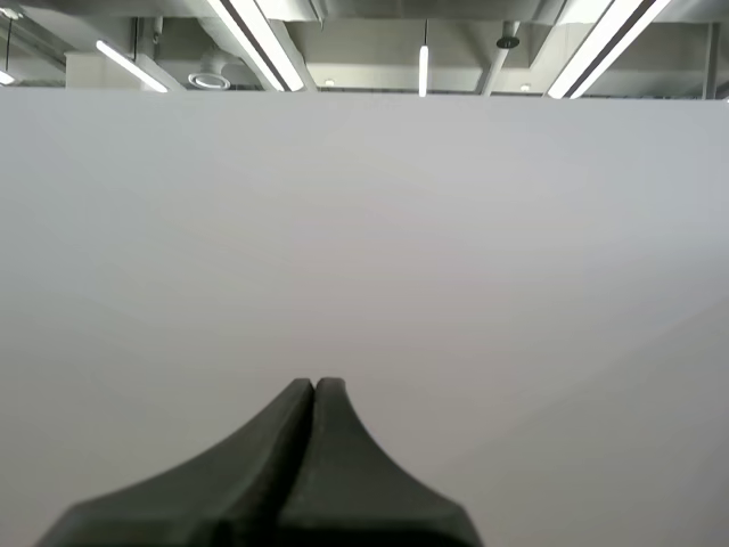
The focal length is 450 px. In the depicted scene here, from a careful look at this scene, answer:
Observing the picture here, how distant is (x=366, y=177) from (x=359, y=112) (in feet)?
0.27

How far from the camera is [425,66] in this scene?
280.3 centimetres

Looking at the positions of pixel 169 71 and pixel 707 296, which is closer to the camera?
pixel 707 296

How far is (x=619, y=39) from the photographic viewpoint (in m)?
2.13

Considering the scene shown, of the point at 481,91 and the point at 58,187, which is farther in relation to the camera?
the point at 481,91

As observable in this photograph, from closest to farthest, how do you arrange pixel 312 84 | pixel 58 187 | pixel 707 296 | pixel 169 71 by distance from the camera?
1. pixel 707 296
2. pixel 58 187
3. pixel 169 71
4. pixel 312 84

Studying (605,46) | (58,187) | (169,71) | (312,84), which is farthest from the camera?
(312,84)

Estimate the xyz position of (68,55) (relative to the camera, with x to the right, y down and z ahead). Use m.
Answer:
(-2.461, -1.826, 3.614)

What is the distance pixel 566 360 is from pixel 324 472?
0.53m

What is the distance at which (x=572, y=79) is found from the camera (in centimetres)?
259.5

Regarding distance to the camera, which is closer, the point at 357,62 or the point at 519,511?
the point at 519,511

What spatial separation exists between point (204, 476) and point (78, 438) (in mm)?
701

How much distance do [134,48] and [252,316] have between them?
3.55m

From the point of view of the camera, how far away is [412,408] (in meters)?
0.55

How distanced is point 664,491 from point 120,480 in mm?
702

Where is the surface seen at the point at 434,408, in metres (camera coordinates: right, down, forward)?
(0.082, 0.163, 0.548)

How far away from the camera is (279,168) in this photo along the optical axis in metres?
0.56

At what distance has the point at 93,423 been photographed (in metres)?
0.61

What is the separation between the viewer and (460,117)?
1.761 feet

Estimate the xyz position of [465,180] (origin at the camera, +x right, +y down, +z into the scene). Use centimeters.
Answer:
(11.8, -11.7, 53.6)

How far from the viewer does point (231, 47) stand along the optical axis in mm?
3131

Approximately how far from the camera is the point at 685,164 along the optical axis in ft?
1.68

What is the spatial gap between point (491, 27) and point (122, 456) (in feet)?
11.50
